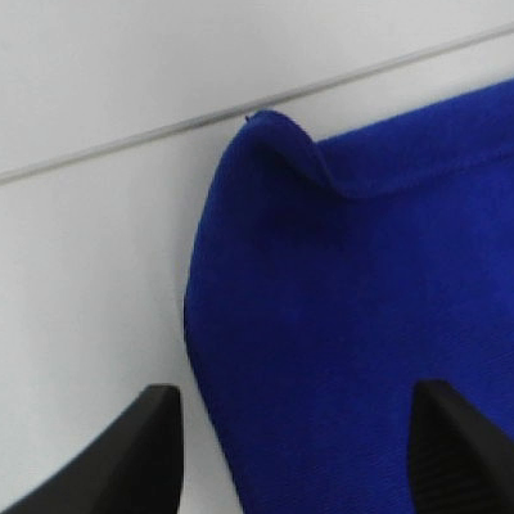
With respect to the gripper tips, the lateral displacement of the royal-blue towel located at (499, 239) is 81 mm right.
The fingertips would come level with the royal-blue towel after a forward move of 128 mm.
